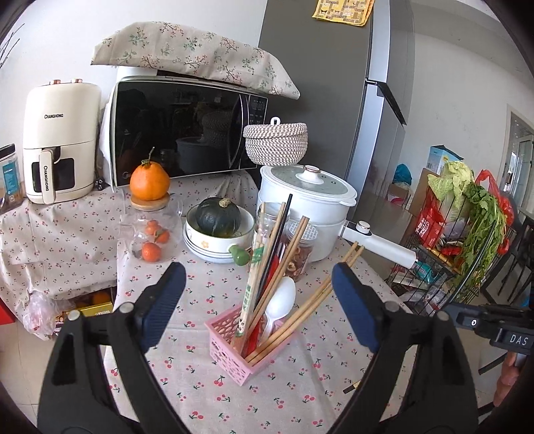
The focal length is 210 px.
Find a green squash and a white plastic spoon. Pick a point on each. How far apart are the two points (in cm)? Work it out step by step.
Green squash: at (219, 217), depth ≈ 40.6 cm
White plastic spoon: at (282, 300), depth ≈ 21.1 cm
Difference across the image ≈ 13.6 cm
Depth difference = 40.6 - 21.1 = 19.5 cm
Total distance = sqrt(difference across the image^2 + depth difference^2) = sqrt(13.6^2 + 19.5^2) = 23.8 cm
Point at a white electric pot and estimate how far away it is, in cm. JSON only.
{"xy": [309, 207], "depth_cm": 38.4}
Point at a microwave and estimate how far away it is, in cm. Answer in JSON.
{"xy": [181, 129], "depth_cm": 44.8}
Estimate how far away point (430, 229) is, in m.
0.398
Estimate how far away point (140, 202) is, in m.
0.338
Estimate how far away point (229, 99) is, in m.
0.495
